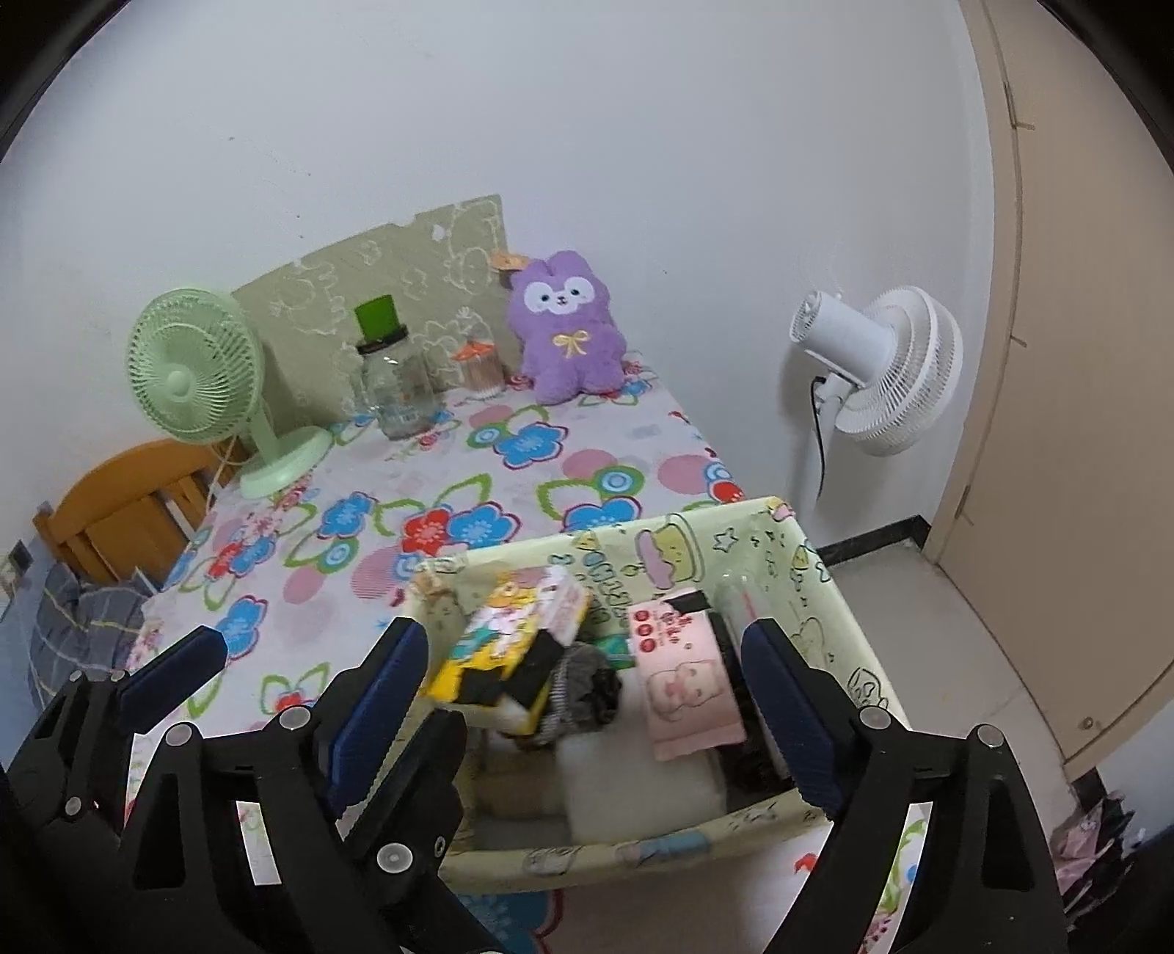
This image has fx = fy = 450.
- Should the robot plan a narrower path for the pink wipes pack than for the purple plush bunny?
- Yes.
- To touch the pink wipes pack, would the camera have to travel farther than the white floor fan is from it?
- No.
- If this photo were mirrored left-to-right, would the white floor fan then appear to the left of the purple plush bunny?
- Yes.
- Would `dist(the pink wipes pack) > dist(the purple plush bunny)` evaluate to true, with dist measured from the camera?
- No.
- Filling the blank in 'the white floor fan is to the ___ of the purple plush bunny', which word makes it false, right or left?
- Left.
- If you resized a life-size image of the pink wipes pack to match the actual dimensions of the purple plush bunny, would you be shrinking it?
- No.
